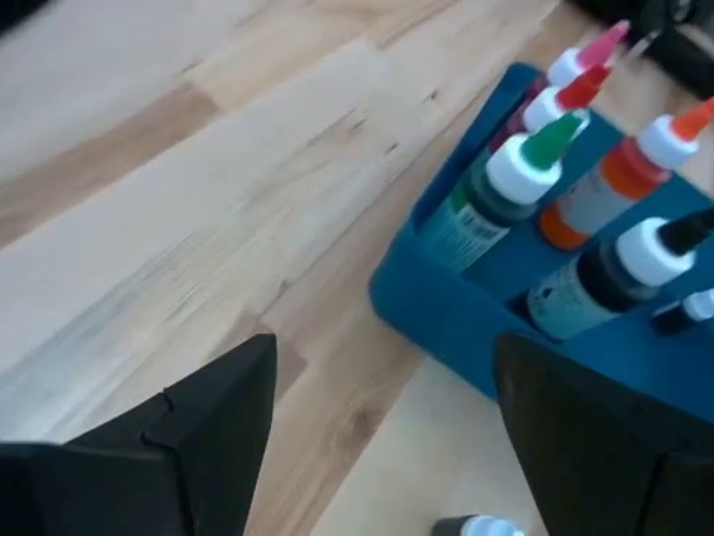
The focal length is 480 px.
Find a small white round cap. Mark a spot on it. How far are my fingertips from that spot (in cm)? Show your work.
Where the fingertips would meet: at (390, 357), depth ≈ 11.0 cm
Small white round cap: at (667, 149), depth ≈ 25.5 cm
Forward = object depth - fingertip depth = 25.5 - 11.0 = 14.5 cm
Right of the fingertips ≈ 16.2 cm
Down from the fingertips ≈ -8.5 cm
Distance = √(forward² + right² + down²) = √(14.5² + 16.2² + (-8.5)²) = 23.3 cm
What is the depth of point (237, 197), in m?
0.263
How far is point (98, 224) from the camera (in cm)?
22.7
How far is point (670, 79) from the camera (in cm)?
55.4
